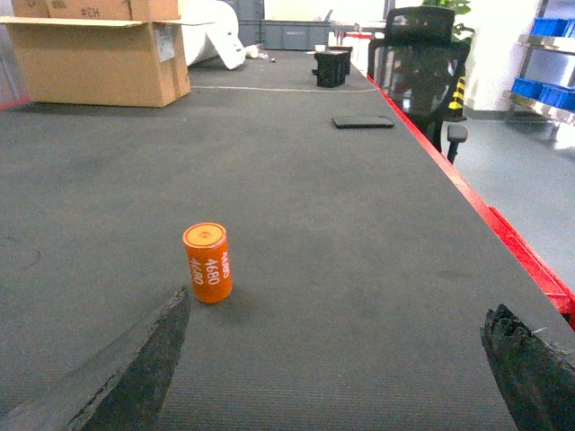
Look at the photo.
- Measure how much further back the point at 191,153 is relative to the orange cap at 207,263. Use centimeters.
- 44.9 centimetres
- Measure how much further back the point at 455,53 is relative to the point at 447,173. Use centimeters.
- 98.9 centimetres
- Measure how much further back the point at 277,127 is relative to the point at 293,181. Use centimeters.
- 30.3 centimetres
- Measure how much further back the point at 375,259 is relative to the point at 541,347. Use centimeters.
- 40.3 centimetres
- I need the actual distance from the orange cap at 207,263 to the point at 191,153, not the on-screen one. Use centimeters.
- 51.2 centimetres
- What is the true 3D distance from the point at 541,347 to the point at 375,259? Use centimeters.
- 40.7 centimetres
